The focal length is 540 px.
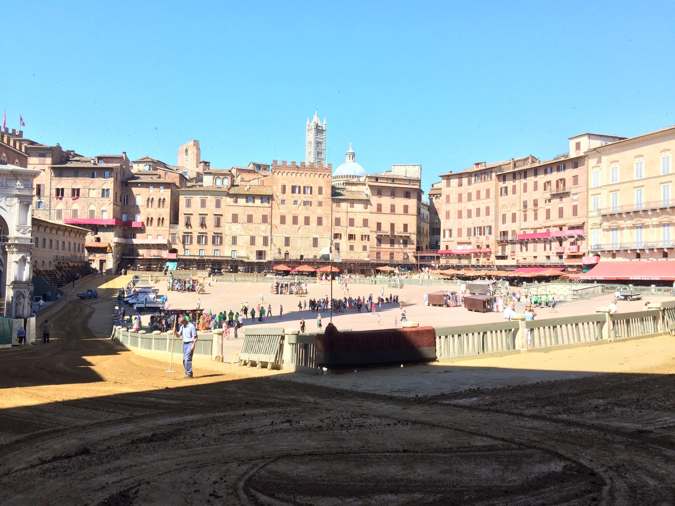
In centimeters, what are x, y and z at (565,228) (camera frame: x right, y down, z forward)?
(2845, -310, 6788)

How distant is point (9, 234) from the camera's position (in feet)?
105

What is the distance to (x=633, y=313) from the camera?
1816cm

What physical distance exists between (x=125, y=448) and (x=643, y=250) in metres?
60.6

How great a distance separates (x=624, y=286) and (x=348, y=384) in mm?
41608

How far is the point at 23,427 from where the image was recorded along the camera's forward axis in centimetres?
816

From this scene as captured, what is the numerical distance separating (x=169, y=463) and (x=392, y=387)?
5.54 metres

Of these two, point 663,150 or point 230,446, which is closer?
point 230,446

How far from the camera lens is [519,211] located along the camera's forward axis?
246ft

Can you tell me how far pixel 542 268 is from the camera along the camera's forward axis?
65.9m

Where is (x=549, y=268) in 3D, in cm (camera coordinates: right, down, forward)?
(2543, 188, 6525)

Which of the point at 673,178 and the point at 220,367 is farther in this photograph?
the point at 673,178

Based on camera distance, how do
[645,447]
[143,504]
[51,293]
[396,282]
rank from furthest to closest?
[396,282]
[51,293]
[645,447]
[143,504]

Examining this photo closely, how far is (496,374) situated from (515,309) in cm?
3267

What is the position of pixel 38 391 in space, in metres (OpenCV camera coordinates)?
(-6.22, 2.88, 11.34)

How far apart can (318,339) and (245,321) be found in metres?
28.8

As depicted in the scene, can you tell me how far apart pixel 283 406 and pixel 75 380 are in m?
6.87

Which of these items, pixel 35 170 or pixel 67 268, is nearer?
pixel 35 170

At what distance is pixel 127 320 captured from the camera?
37.8 meters

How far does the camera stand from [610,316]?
17203 millimetres

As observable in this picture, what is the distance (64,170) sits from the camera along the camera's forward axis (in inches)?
3095

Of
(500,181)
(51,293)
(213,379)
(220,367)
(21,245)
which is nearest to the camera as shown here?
(213,379)

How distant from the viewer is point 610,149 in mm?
60219
